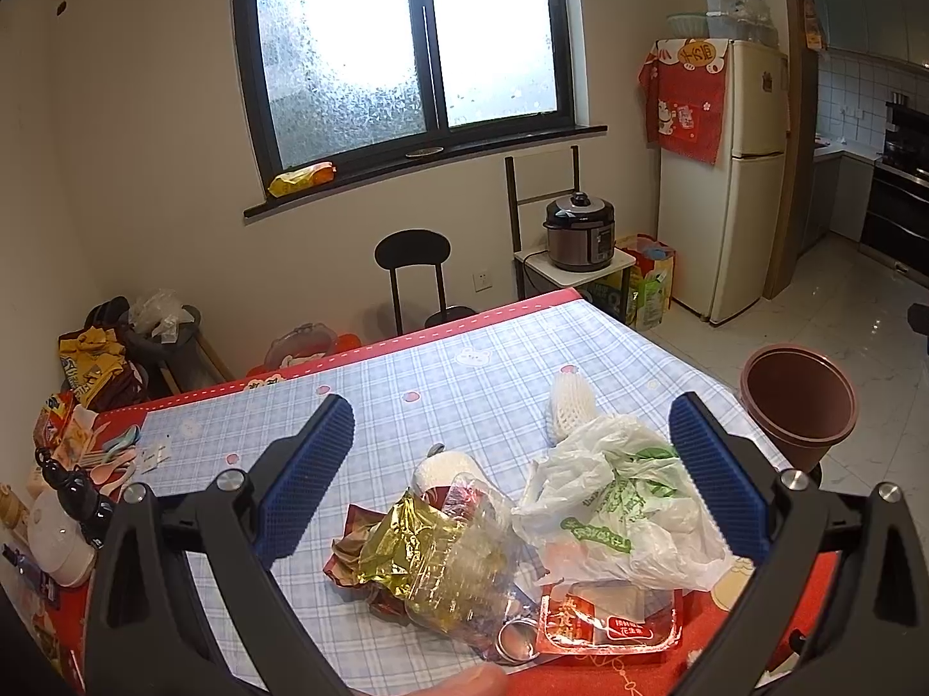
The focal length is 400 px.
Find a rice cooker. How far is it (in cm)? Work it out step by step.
Location: (580, 234)
Edges: (578, 190), (578, 271)
Apparent size = 271 - 190 = 81 px
Real size ≈ 32.2 cm
Depth = focal length · real size / apparent size = 400 · 32.2 / 81 = 159.0 cm
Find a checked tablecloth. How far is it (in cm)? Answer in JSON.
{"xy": [448, 364], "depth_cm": 70.5}
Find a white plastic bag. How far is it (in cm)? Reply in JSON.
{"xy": [614, 506], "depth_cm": 36.2}
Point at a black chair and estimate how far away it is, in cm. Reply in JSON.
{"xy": [412, 250], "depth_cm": 120.9}
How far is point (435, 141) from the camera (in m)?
1.523
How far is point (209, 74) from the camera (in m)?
0.910
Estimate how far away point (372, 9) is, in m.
1.181
